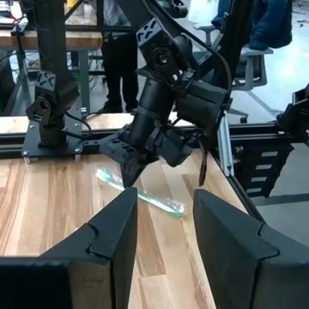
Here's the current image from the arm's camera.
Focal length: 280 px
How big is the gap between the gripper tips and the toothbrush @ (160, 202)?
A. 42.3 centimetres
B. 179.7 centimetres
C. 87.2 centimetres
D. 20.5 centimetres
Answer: A.
